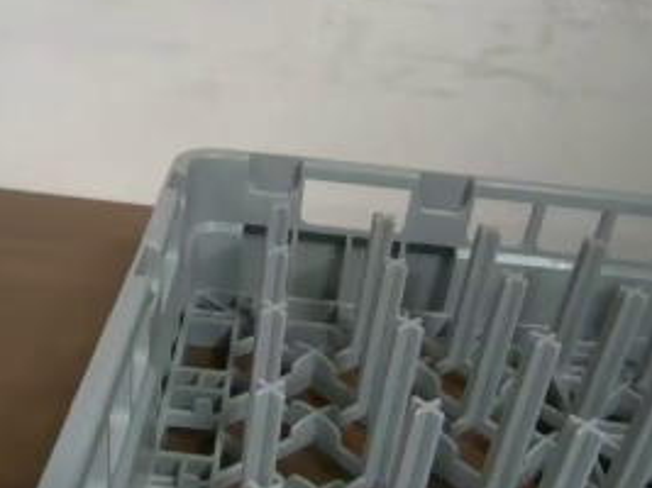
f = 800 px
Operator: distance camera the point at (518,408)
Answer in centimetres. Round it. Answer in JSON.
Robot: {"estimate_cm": 34}
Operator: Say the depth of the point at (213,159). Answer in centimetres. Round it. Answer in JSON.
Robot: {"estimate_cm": 44}
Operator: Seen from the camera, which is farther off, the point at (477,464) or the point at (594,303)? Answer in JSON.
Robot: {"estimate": "point at (594,303)"}
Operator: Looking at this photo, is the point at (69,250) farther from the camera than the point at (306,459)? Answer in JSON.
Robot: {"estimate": true}
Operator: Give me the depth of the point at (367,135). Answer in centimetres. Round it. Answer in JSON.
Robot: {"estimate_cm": 61}
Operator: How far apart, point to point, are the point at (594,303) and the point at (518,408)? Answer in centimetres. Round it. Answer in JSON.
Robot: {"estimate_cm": 14}
